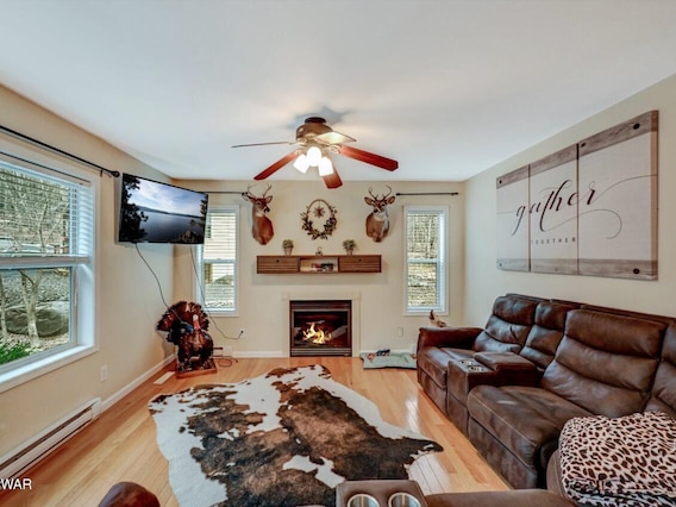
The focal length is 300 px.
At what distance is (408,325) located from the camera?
456cm

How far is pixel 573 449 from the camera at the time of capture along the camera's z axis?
146 cm

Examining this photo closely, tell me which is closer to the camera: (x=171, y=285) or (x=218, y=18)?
(x=218, y=18)

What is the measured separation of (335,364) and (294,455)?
197 cm

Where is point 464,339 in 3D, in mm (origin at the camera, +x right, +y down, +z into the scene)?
(1400, 963, 3401)

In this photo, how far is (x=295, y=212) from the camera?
4440 millimetres

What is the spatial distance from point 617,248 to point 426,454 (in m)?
2.07

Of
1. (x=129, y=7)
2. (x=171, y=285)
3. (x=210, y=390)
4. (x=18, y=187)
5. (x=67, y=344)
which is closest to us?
(x=129, y=7)

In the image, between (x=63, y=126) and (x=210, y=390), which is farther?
(x=210, y=390)

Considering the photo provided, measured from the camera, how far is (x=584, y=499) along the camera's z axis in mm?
1302

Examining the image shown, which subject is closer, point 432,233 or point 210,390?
point 210,390

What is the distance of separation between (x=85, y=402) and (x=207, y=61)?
2.94 m

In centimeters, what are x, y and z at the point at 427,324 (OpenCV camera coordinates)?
(133, 106, 455)

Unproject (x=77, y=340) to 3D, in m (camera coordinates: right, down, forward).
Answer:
(-2.37, 0.80, 2.60)

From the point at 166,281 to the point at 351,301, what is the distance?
2637mm

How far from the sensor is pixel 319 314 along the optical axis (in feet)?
14.9

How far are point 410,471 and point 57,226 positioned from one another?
3.30 meters

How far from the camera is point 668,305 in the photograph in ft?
6.64

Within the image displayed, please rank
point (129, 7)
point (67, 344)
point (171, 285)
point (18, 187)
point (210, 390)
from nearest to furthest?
point (129, 7) < point (18, 187) < point (67, 344) < point (210, 390) < point (171, 285)

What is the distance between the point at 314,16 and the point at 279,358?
402cm

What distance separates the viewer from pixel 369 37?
1.55 m

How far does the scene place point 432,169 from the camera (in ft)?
13.0

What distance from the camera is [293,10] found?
136 cm
